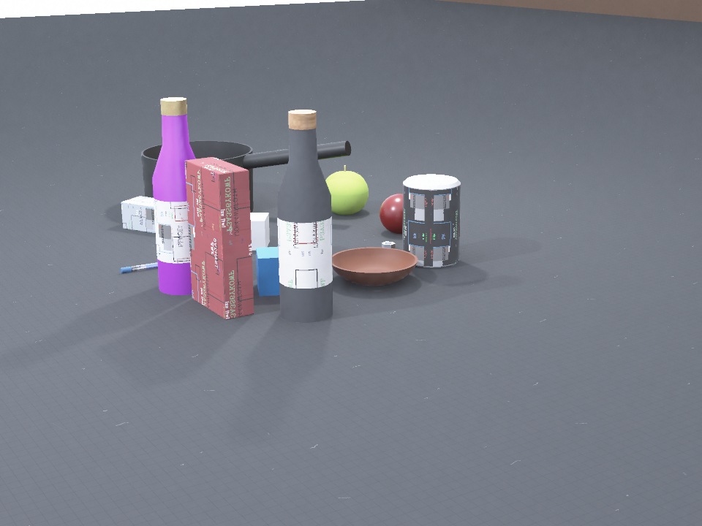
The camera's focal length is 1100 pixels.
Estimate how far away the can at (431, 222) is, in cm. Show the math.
True span ≈ 12.1 cm
Edge pixels: (431, 174), (431, 269)
Apparent span = 269 - 174 = 95 px
Depth = focal length × true span / apparent span = 1100 × 12.1 / 95 = 140.1 cm
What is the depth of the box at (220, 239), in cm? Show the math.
True span ≈ 18.2 cm
Edge pixels: (216, 158), (224, 318)
Apparent span = √((224 - 216)² + (318 - 158)²) = 160 px
Depth = focal length × true span / apparent span = 1100 × 18.2 / 160 = 125.1 cm
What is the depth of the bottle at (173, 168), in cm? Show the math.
True span ≈ 23.5 cm
Edge pixels: (170, 293), (175, 97)
Apparent span = √((175 - 170)² + (293 - 97)²) = 196 px
Depth = focal length × true span / apparent span = 1100 × 23.5 / 196 = 131.9 cm
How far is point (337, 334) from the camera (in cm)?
119.3
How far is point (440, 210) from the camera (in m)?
1.390
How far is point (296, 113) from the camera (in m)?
1.179
